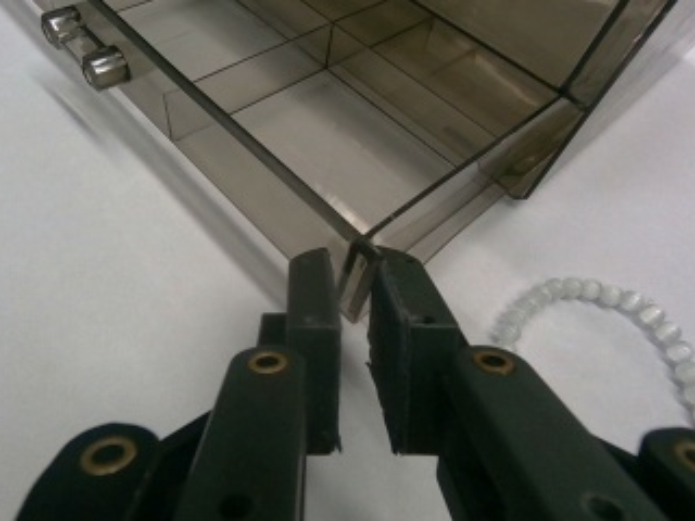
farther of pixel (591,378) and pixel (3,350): pixel (591,378)
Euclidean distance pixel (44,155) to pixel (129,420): 9 cm
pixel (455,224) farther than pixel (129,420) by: 4 cm
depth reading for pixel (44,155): 14 cm
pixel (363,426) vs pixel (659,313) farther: pixel (659,313)
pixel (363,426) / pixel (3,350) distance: 9 cm
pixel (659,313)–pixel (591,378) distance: 3 cm
